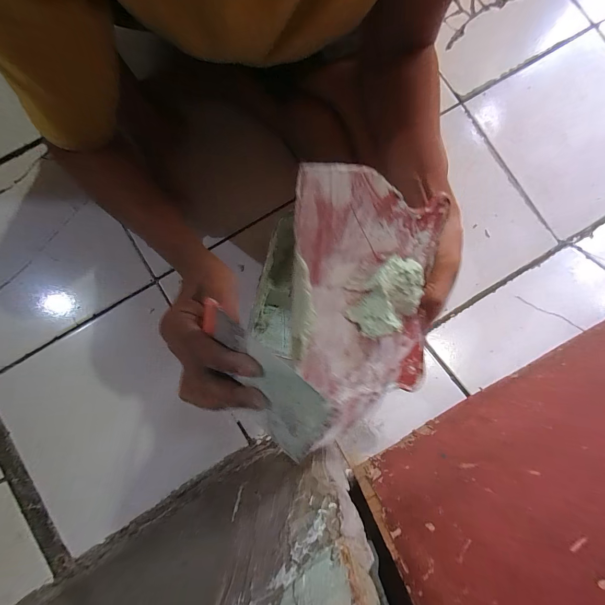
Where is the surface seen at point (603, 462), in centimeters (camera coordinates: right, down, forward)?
(21.7, 11.5, 21.7)

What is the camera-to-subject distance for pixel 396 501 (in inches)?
11.34

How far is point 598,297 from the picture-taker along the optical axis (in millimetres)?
461

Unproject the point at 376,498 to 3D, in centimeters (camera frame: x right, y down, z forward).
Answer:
(7.5, 19.7, 30.5)

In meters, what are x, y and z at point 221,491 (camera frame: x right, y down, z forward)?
(-0.107, 0.248, 0.397)

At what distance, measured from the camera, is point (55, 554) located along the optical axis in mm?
430

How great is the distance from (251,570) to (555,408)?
30.3 cm

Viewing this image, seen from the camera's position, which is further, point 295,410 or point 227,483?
point 227,483

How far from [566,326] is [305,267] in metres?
0.464

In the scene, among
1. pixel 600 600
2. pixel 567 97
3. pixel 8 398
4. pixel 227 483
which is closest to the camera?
pixel 600 600

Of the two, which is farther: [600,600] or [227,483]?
[227,483]

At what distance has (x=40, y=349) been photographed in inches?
18.30

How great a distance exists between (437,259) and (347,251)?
10.5 centimetres

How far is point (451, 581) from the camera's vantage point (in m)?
0.193

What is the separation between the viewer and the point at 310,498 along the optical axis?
0.249 m

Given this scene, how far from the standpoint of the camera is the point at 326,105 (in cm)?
40.3

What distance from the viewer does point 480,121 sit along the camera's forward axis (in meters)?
0.529

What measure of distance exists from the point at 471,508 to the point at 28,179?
73.8 cm

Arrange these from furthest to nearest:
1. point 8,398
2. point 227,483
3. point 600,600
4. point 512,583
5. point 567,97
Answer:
point 567,97 → point 8,398 → point 227,483 → point 512,583 → point 600,600

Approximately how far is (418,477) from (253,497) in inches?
6.70

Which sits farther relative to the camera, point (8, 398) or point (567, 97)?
point (567, 97)

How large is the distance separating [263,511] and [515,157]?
2.148 feet

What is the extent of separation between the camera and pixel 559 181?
1.737ft
